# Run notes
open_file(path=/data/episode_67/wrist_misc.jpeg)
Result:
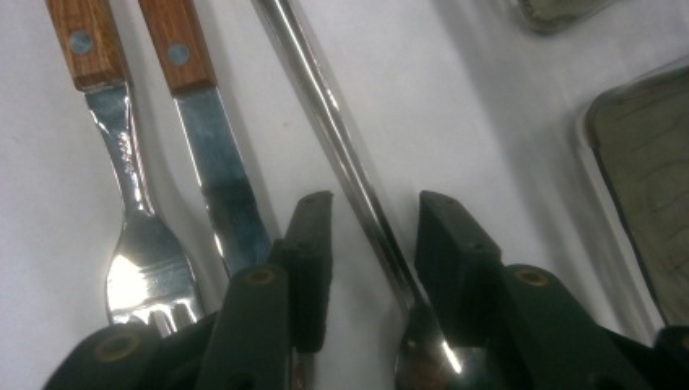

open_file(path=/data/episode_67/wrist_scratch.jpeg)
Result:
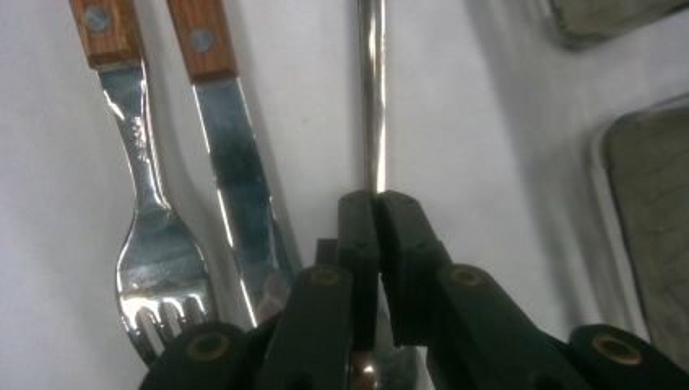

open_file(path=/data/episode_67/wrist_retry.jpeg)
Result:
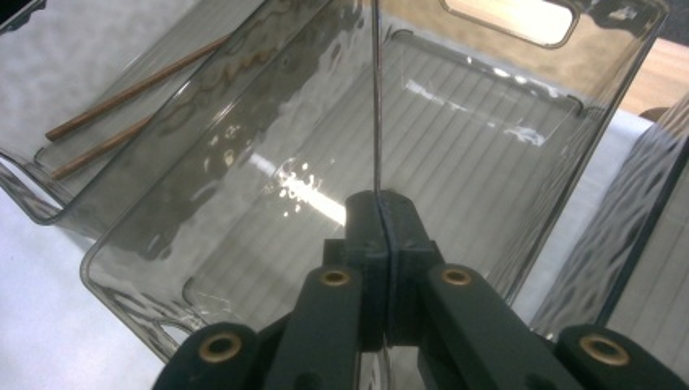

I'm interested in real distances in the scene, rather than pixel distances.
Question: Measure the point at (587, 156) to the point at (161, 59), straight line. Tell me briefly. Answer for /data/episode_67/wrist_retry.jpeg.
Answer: About 32.3 centimetres.

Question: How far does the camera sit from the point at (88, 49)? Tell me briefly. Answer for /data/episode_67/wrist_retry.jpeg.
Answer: Maybe 27.6 centimetres.

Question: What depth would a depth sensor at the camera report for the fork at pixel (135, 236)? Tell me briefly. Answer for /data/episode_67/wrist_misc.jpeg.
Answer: About 9.7 centimetres from the camera.

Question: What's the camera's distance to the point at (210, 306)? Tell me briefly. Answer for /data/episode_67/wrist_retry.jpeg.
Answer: Close to 21.5 centimetres.

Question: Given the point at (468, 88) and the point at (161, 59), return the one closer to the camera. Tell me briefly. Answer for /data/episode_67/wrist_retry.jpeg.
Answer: The point at (468, 88), by the look of it.

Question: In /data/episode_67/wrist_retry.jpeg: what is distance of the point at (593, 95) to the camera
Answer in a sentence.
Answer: I'd estimate 22.6 centimetres.

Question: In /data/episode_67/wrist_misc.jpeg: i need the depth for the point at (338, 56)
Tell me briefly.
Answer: About 11.0 centimetres.

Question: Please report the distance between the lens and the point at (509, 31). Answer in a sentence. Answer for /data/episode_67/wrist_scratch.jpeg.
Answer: I'd say 10.9 centimetres.

